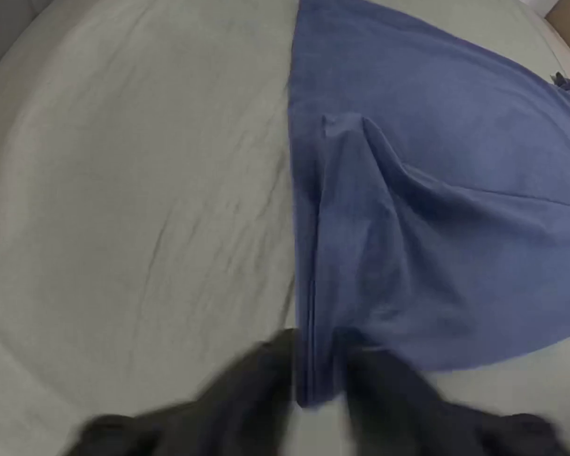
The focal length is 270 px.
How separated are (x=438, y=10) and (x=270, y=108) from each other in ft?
1.10

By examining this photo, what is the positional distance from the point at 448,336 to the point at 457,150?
0.450 ft

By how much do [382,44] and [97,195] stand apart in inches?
10.86

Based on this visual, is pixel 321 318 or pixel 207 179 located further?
pixel 207 179

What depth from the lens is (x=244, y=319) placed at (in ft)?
0.46

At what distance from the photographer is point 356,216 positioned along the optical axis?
154 mm

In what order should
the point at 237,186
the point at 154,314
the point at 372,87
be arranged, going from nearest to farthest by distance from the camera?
the point at 154,314 → the point at 237,186 → the point at 372,87

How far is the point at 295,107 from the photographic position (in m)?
0.18

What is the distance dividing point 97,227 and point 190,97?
4.41 inches

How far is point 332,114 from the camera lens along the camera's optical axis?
0.594 feet

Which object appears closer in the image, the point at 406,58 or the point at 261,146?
the point at 261,146

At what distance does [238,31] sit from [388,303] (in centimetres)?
25.7

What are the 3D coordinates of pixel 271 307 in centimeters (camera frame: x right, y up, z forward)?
(-0.8, -4.3, 14.1)

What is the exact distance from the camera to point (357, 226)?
6.00 inches

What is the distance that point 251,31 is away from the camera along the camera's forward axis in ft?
0.67

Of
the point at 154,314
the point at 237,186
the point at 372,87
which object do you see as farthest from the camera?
the point at 372,87

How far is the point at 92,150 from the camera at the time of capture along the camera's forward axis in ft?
0.53

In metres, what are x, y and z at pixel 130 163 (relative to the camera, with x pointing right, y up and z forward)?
(-0.106, 0.042, 0.160)

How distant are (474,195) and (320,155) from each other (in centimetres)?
11.3

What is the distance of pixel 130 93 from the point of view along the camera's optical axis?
177mm

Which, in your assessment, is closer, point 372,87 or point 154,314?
point 154,314

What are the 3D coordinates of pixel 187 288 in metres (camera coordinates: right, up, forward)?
(-0.055, -0.033, 0.142)

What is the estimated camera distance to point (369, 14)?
22.1cm
